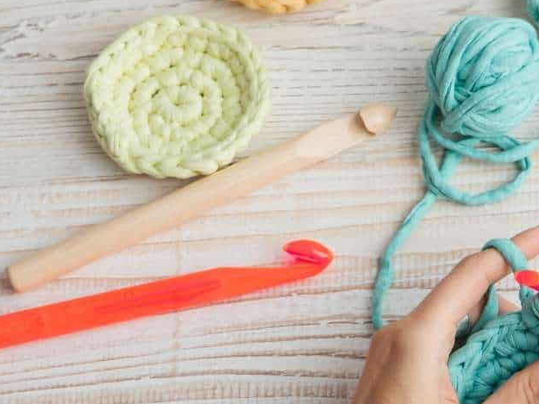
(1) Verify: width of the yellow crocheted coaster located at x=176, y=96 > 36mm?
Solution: yes
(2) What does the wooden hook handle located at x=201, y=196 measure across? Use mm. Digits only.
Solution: 13
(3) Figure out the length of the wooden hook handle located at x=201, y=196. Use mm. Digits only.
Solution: 191
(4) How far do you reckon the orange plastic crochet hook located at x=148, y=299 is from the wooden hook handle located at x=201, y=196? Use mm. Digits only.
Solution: 52
